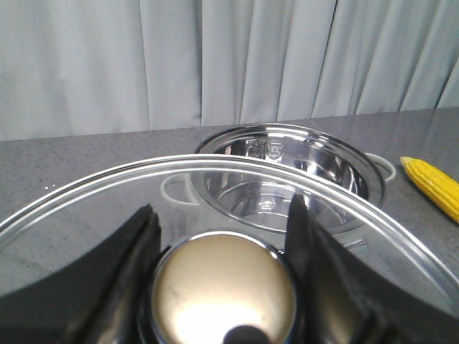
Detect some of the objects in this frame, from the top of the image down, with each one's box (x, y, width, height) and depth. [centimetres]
1. stainless steel pot: [196, 123, 189, 84]; 51.4 cm
2. yellow corn cob: [400, 157, 59, 66]; 58.3 cm

